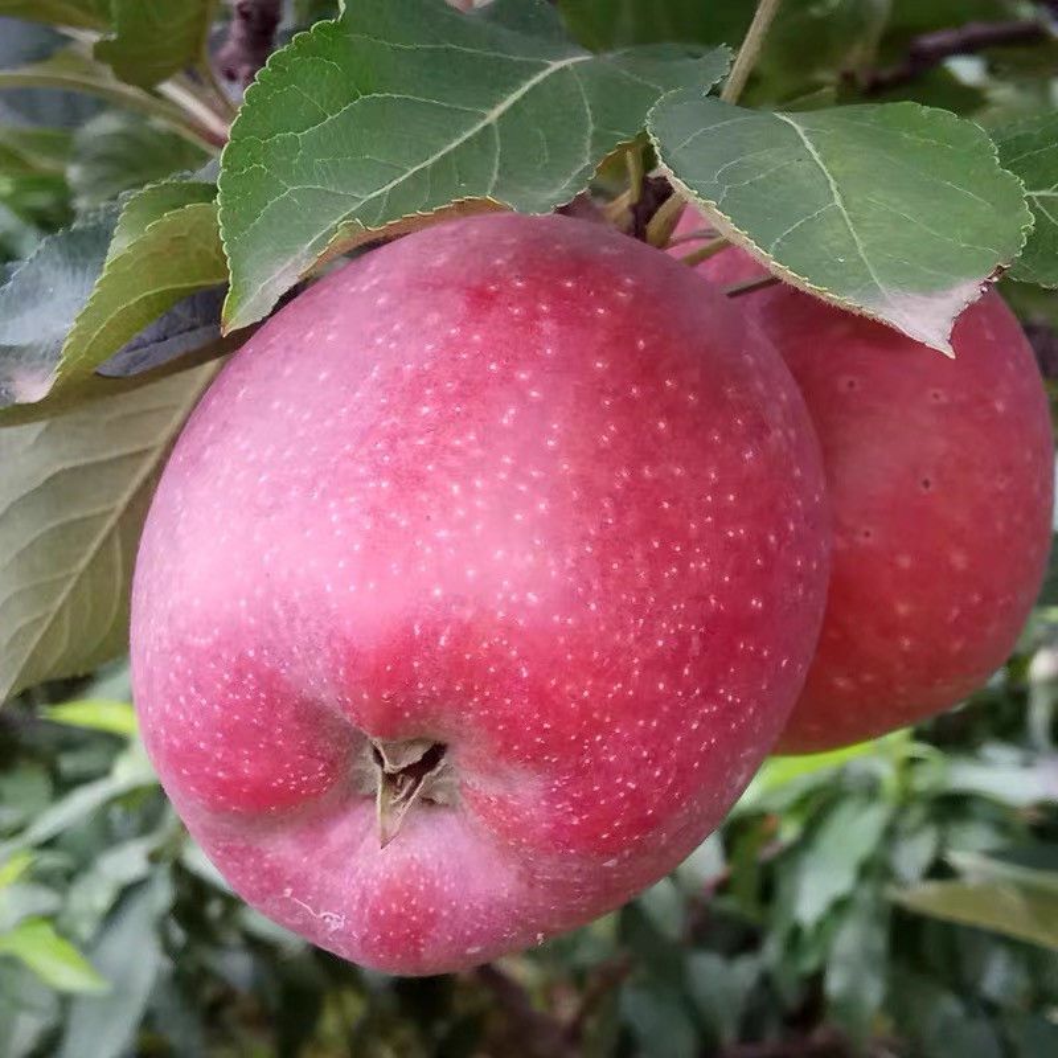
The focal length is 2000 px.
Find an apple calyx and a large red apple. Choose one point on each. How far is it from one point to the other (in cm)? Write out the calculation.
Apple calyx: pixel (407, 780), depth ≈ 22.0 cm
Large red apple: pixel (476, 590), depth ≈ 20.4 cm
Offset in the image plane ≈ 2.3 cm
Depth offset = 22.0 - 20.4 = 1.6 cm
Distance = sqrt(offset in the image plane^2 + depth offset^2) = sqrt(2.3^2 + 1.6^2) = 2.8 cm
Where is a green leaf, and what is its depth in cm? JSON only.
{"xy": [853, 200], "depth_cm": 20.6}
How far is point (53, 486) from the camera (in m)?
0.27
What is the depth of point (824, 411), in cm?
26.1
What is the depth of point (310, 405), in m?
0.22
